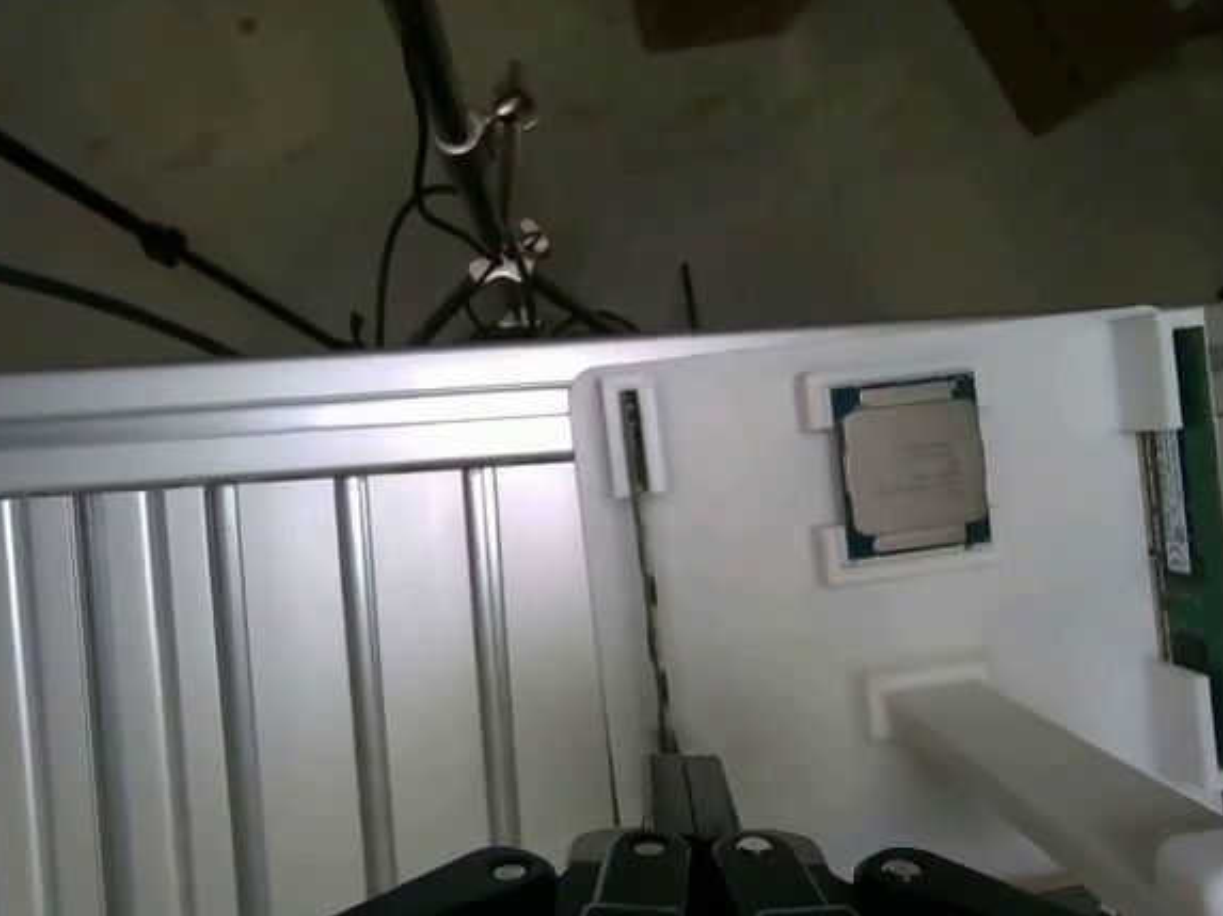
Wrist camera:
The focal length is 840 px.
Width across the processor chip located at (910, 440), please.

4.4cm.

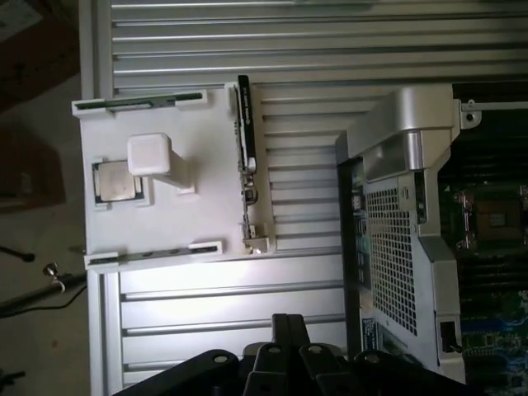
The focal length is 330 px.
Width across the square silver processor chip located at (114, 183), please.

5.0cm.

